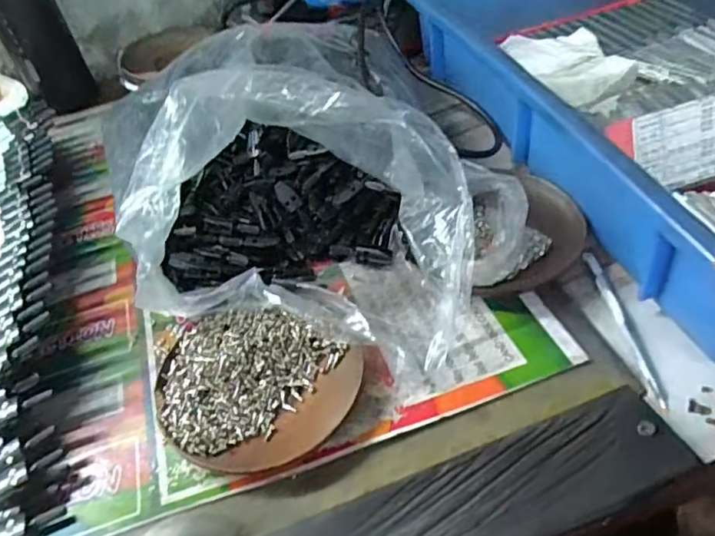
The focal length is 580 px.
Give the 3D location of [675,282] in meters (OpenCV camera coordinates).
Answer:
(0.173, 0.008, 0.326)

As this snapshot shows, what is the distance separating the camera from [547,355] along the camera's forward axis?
32.7 cm

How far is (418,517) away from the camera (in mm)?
265

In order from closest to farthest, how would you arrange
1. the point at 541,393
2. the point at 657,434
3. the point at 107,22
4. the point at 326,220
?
1. the point at 657,434
2. the point at 541,393
3. the point at 326,220
4. the point at 107,22

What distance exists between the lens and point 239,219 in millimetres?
399

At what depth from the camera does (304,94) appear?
0.310m

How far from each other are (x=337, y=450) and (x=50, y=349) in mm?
212

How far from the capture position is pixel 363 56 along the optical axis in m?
0.450

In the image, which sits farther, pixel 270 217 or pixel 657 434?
pixel 270 217

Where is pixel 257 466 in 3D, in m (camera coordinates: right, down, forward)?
(-0.051, 0.101, 0.293)

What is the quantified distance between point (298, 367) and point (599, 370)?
0.164m

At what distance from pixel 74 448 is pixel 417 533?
0.626 feet

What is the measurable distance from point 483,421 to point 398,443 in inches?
1.80

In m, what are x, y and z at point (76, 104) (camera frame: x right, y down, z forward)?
(-0.297, -0.173, 0.601)

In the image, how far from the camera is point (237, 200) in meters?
0.419

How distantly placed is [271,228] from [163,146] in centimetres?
10.3

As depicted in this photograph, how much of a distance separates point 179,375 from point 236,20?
436 millimetres

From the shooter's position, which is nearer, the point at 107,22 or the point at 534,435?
the point at 534,435

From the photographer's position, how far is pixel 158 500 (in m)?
0.289

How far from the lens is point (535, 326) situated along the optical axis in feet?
1.121

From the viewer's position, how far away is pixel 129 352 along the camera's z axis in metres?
0.364

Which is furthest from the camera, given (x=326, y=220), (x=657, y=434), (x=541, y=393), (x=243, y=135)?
(x=243, y=135)

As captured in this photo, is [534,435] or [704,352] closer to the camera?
[534,435]
